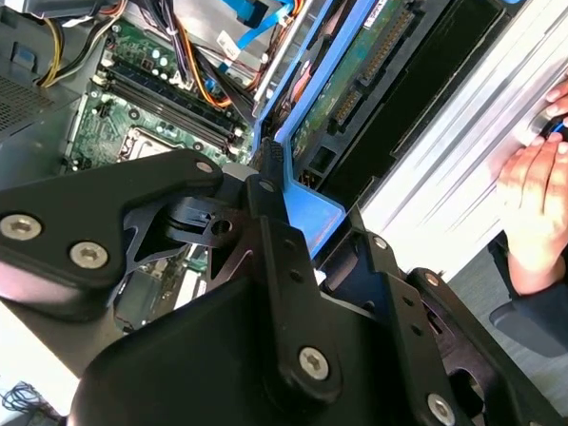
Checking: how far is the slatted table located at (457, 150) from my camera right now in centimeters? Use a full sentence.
Measured from the camera, the slatted table located at (457, 150) is 44.0 cm away.
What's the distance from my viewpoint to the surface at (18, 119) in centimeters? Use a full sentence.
Along the camera's viewing axis, the surface at (18, 119) is 31.0 cm out.
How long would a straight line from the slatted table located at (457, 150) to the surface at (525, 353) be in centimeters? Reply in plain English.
Straight-line distance, the slatted table located at (457, 150) to the surface at (525, 353): 202.6 cm.
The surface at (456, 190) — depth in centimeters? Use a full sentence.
The estimated depth of the surface at (456, 190) from the camera is 46.7 cm.
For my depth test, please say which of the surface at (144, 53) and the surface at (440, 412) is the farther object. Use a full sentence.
Seen from the camera, of the surface at (144, 53) and the surface at (440, 412) the further one is the surface at (144, 53).
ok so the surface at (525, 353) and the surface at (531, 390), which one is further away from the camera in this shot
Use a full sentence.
Of the surface at (525, 353) and the surface at (531, 390), the more remote from the camera is the surface at (525, 353).
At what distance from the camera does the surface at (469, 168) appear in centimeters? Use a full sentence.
The camera sees the surface at (469, 168) at a depth of 45.2 cm.
